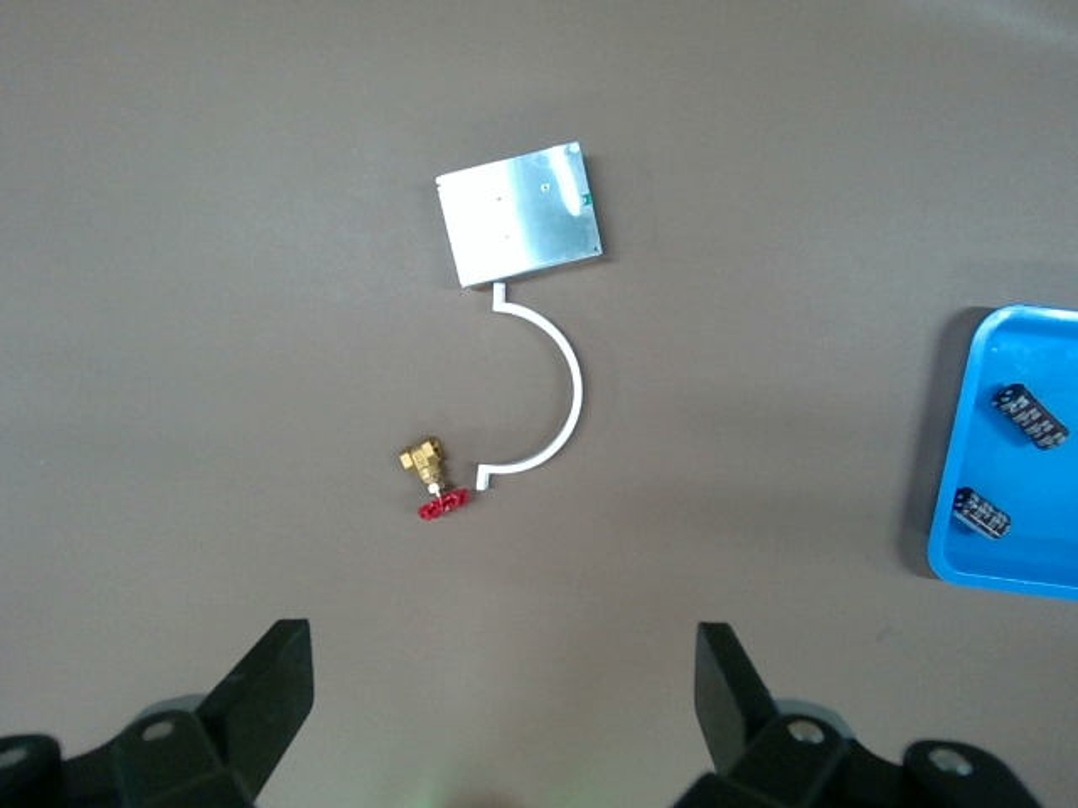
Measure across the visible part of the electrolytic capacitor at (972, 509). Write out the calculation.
Physical size ~ 5.5 cm
Opposite edges: (955, 497), (1004, 532)
Size in pixels = sqrt((1004 - 955)**2 + (532 - 497)**2) = 60 px
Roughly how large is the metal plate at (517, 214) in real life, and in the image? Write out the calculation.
Physical size ~ 12.9 cm
Opposite edges: (448, 232), (590, 198)
Size in pixels = sqrt((590 - 448)**2 + (232 - 198)**2) = 146 px
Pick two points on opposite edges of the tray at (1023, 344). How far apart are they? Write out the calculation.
Physical size ~ 26.2 cm
Opposite edges: (1003, 308), (1003, 590)
Size in pixels = 590 - 308 = 282 px
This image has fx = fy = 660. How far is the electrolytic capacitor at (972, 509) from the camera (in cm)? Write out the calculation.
Depth = focal length * physical size / size in pixels = 660 * 5.5 / 60 = 60.5 cm
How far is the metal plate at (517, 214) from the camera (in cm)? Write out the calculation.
Depth = focal length * physical size / size in pixels = 660 * 12.9 / 146 = 58.3 cm
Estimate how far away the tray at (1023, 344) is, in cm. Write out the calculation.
Depth = focal length * physical size / size in pixels = 660 * 26.2 / 282 = 61.3 cm
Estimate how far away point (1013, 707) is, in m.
0.66
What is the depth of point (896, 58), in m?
0.57
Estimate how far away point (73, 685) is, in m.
0.71
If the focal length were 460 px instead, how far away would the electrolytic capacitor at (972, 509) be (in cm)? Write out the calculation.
Depth = focal length * physical size / size in pixels = 460 * 5.5 / 60 = 42.2 cm
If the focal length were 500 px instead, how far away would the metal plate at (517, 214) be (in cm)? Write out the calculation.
Depth = focal length * physical size / size in pixels = 500 * 12.9 / 146 = 44.2 cm
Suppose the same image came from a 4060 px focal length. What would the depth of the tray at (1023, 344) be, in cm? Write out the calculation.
Depth = focal length * physical size / size in pixels = 4060 * 26.2 / 282 = 377.2 cm
